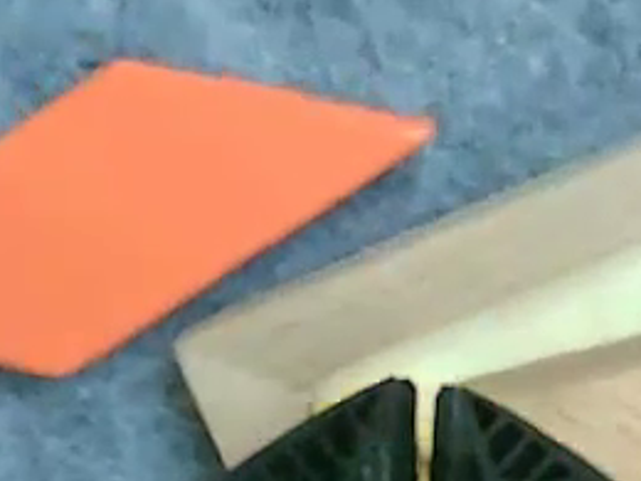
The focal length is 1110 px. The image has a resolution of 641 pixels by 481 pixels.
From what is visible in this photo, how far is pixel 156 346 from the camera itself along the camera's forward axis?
0.440 feet

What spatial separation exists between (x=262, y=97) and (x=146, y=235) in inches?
0.76

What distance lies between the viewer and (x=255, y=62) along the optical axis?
12.7 centimetres

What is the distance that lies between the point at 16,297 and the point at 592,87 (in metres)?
0.067

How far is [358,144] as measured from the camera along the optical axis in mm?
119

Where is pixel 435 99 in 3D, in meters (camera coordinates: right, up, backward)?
(0.013, 0.016, -0.126)

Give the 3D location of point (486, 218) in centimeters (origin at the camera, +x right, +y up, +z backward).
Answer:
(1.8, 0.2, -12.0)

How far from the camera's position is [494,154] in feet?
0.414

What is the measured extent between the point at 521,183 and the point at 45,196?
0.170 ft

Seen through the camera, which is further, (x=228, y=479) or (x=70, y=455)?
(x=70, y=455)

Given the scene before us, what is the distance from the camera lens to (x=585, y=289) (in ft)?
0.411

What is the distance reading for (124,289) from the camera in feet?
0.407

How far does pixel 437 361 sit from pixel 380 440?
0.018 metres

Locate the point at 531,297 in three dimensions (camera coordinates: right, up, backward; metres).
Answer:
(0.024, -0.007, -0.126)

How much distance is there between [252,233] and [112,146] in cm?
1.7

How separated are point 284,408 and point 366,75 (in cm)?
3.9

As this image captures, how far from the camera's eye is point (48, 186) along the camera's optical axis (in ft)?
0.403

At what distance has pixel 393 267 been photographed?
12.2cm

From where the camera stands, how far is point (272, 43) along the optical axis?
4.98 inches
